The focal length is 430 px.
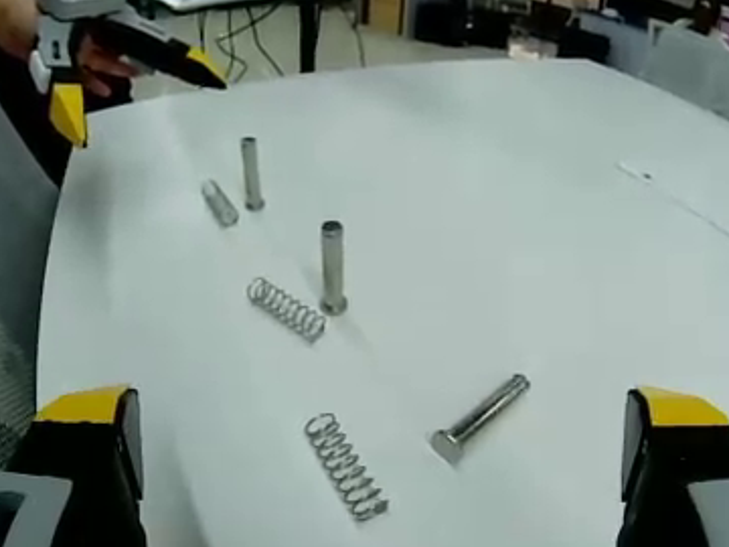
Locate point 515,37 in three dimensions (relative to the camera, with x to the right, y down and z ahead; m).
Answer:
(1.956, -2.961, 4.634)

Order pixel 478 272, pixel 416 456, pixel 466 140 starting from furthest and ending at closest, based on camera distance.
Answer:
pixel 466 140 > pixel 478 272 > pixel 416 456

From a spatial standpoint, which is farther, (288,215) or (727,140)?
(727,140)

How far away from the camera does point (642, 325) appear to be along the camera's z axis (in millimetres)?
243

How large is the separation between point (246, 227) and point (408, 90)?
0.408 metres

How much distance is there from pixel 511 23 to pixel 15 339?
575.8 centimetres

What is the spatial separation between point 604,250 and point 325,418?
25.3cm

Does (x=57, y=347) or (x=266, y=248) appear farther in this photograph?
(x=266, y=248)

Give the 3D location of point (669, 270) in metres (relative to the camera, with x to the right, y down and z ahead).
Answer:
(0.248, 0.007, 0.287)

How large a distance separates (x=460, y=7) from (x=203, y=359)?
540.0cm

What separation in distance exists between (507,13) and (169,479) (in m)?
5.792

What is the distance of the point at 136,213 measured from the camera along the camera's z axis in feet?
1.057

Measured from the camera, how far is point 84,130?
0.219 m

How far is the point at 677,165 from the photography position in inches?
18.01

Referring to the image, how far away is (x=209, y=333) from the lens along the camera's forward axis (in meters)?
0.234

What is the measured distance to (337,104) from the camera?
21.28 inches

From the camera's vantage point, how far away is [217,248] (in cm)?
29.3

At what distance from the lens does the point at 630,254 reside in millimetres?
302

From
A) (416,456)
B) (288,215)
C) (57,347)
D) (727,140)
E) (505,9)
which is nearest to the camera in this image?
(416,456)

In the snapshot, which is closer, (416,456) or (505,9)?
(416,456)

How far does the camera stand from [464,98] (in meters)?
0.586

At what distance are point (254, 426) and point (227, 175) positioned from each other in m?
0.258

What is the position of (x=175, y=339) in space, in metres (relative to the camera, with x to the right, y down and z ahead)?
(-0.108, 0.040, 0.228)
